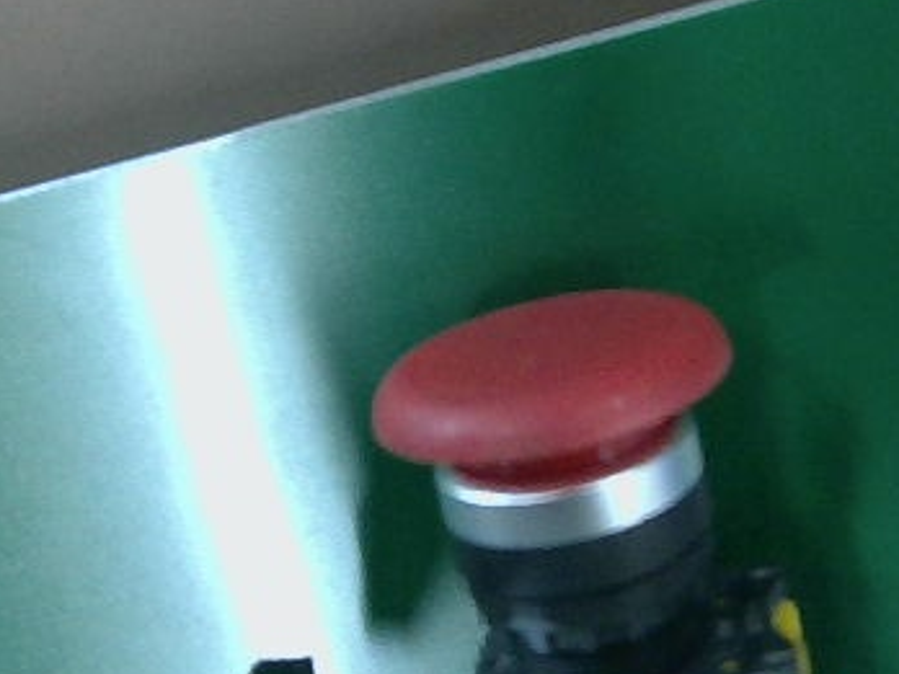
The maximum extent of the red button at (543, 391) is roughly 0.041m.
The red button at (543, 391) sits 0.127m from the camera.
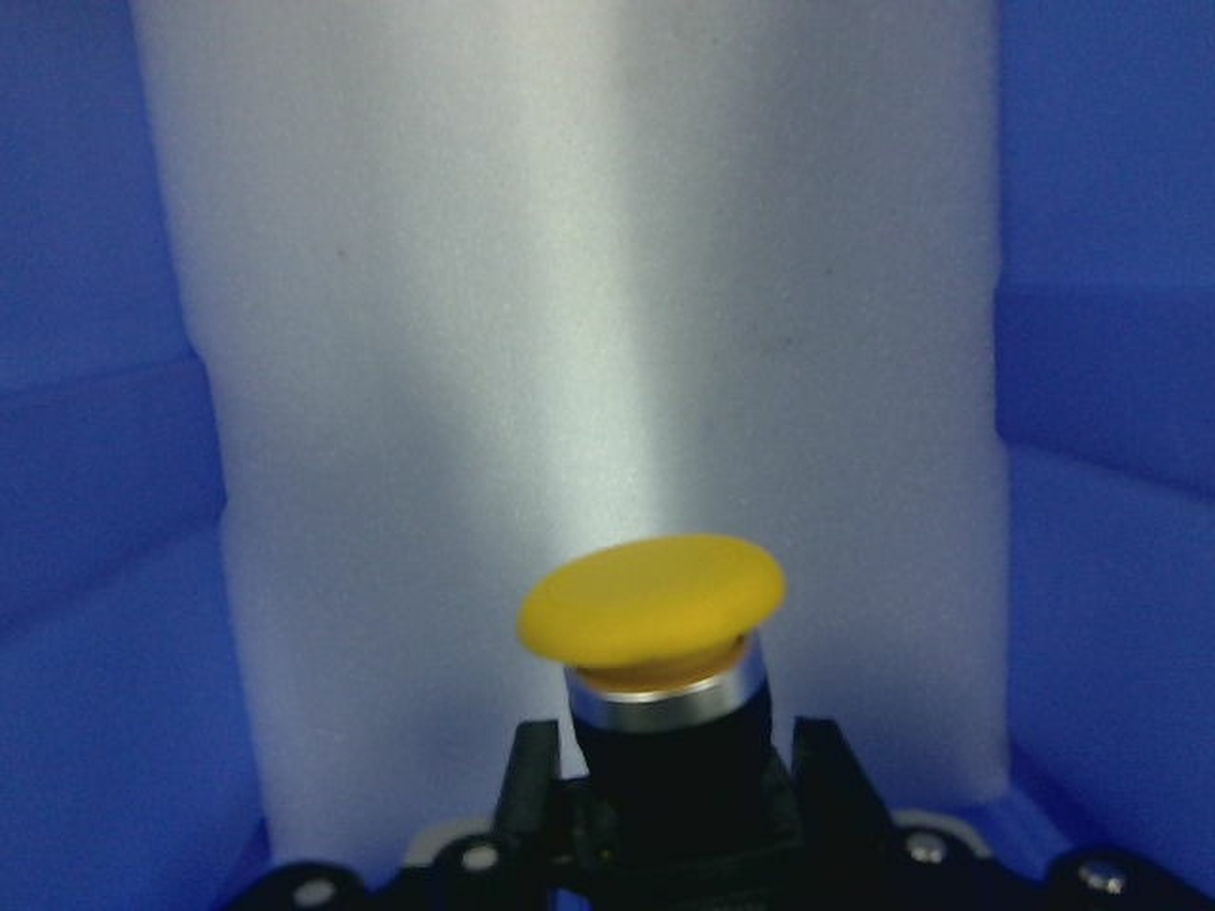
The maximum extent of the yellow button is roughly 0.041m.
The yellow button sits 0.128m from the camera.
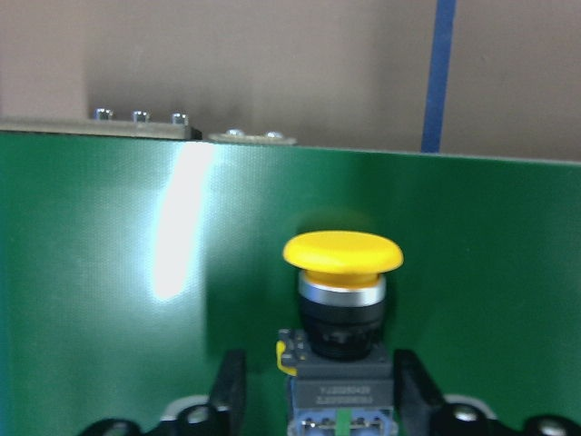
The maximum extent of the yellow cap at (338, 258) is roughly 0.040m.
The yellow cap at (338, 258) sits 0.134m from the camera.
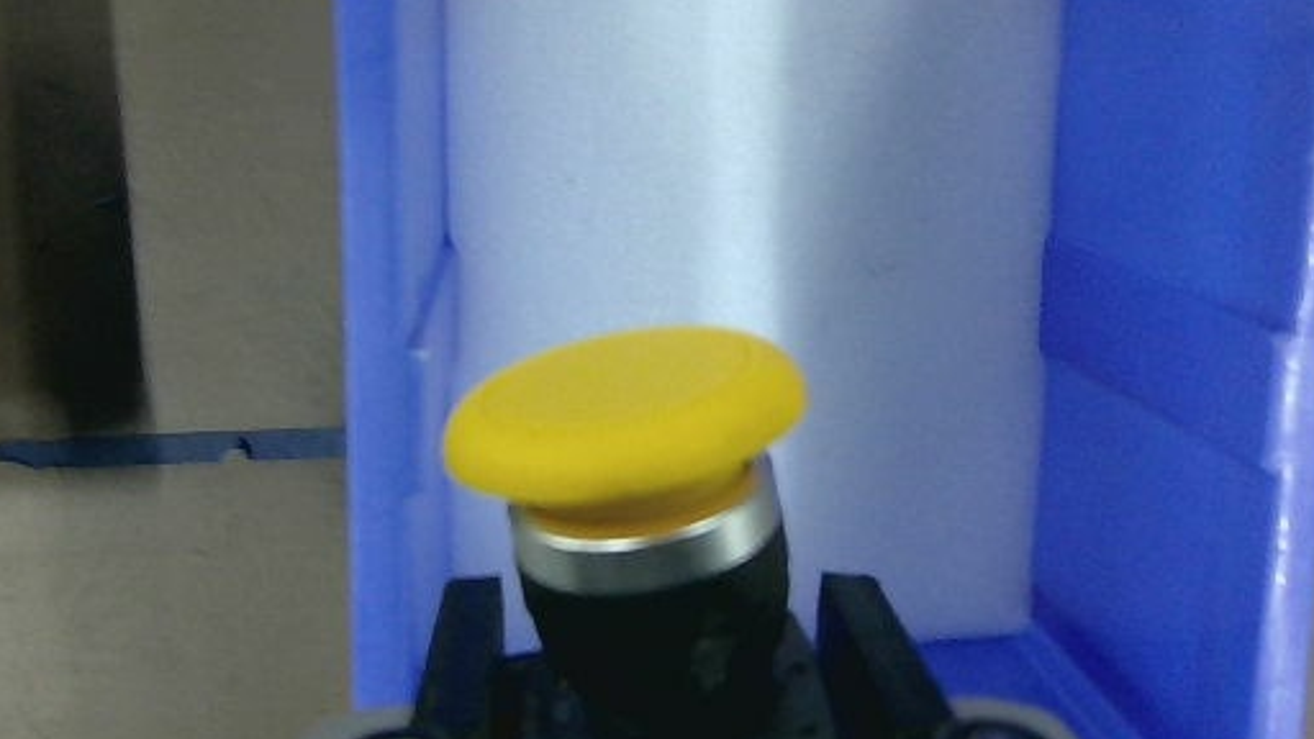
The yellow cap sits 0.127m from the camera.
